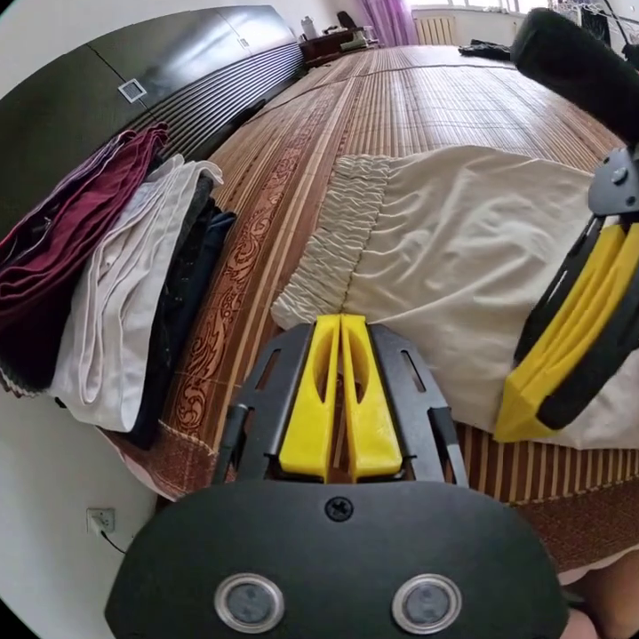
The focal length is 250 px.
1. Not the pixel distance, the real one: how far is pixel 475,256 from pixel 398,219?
roughly 0.082 m
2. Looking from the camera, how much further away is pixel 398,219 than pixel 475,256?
Roughly 0.044 m.
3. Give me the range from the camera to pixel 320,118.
About 0.532 m.
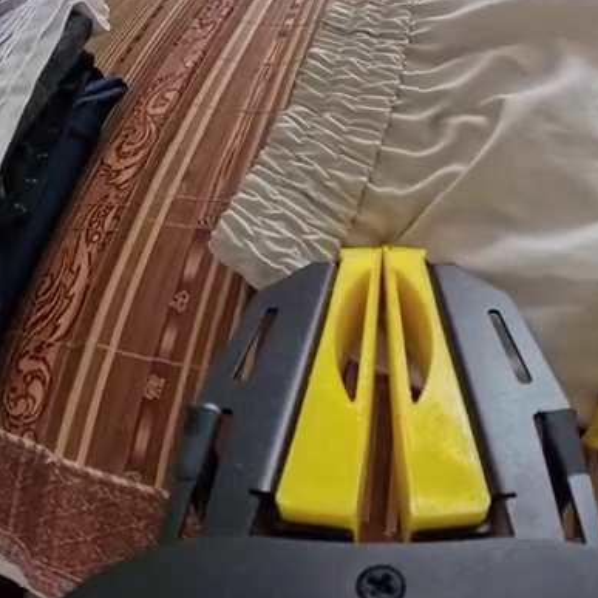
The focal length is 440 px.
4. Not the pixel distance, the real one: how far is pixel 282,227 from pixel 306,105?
roughly 0.089 m
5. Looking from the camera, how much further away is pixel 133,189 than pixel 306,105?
Roughly 0.085 m.
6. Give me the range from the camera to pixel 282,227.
About 0.207 m.
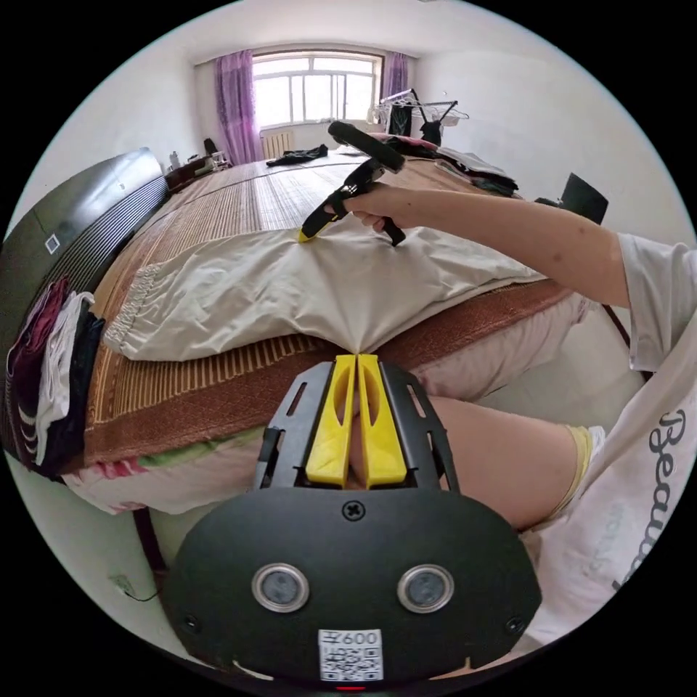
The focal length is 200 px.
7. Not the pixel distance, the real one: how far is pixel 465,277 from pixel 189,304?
roughly 0.524 m
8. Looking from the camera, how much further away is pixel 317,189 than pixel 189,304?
Roughly 0.362 m.
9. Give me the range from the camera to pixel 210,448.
About 0.222 m.
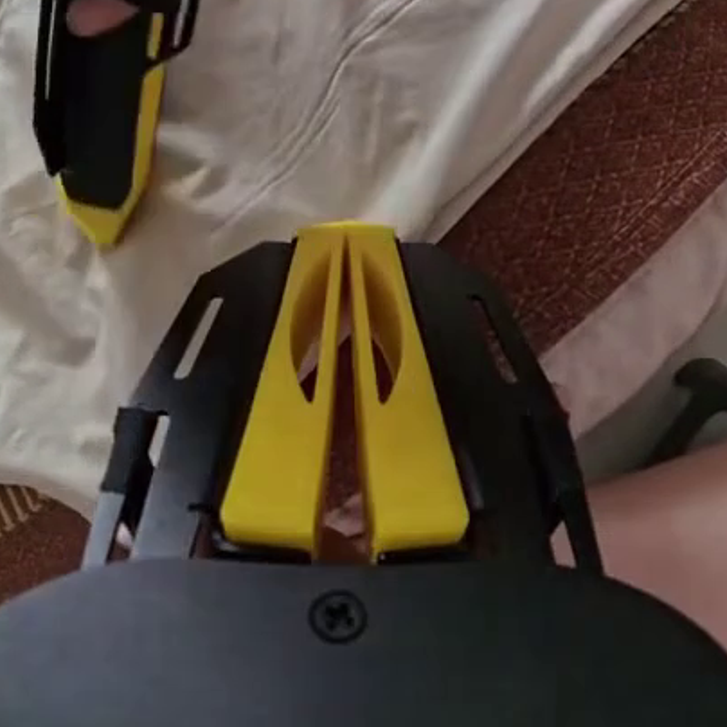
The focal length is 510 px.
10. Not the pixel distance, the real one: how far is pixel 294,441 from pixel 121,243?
roughly 0.206 m
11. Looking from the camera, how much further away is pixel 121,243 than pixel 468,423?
Roughly 0.154 m.
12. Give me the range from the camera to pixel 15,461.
About 0.245 m.
